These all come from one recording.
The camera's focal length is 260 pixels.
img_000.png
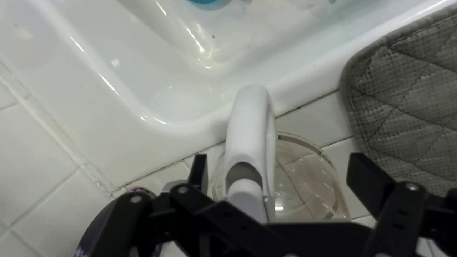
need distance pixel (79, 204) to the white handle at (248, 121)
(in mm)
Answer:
Best guess: 285mm.
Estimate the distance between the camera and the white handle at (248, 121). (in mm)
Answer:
194mm or so.
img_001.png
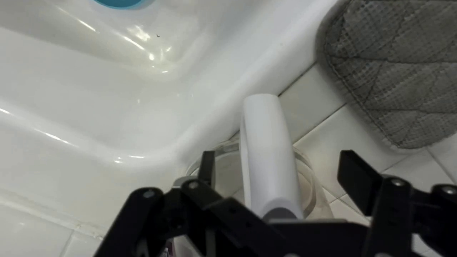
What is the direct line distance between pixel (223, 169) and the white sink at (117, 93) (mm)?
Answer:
Approximately 183mm.
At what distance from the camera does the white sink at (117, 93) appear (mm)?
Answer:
It's roughly 350mm from the lens.
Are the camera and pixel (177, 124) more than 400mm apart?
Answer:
No.
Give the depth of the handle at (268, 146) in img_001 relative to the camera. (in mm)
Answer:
167mm from the camera.
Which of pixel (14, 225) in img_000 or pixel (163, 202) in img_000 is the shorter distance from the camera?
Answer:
The nearer one is pixel (163, 202) in img_000.
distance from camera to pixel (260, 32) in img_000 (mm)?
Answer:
That's 421mm.
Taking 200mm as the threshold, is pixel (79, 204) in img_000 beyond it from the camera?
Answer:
Yes.
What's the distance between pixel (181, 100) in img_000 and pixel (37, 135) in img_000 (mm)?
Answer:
My estimate is 190mm.
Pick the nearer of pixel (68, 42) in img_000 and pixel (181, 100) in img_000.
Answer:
Going with pixel (68, 42) in img_000.
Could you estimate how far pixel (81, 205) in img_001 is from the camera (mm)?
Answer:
Close to 319mm.
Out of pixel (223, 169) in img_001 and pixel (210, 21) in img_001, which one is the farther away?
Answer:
Pixel (210, 21) in img_001, it's more distant.
